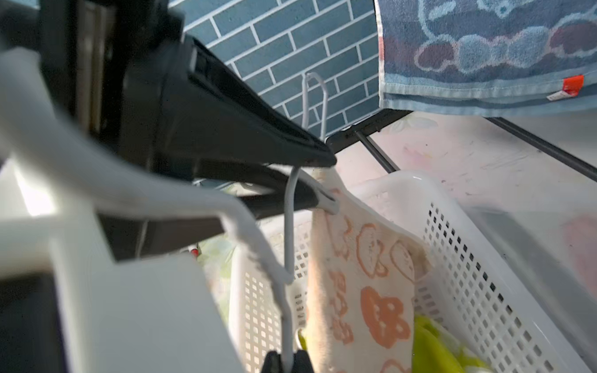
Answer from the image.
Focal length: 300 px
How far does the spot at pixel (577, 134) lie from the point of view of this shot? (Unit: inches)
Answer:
roughly 18 inches
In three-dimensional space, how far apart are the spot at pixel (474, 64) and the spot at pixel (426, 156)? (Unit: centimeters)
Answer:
roughly 20 centimeters
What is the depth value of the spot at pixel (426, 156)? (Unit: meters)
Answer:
roughly 0.53 meters
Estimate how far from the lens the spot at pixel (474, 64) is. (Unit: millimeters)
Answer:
roughly 345 millimeters
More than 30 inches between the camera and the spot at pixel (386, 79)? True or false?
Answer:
false
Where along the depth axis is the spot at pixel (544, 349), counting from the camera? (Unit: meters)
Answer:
roughly 0.22 meters
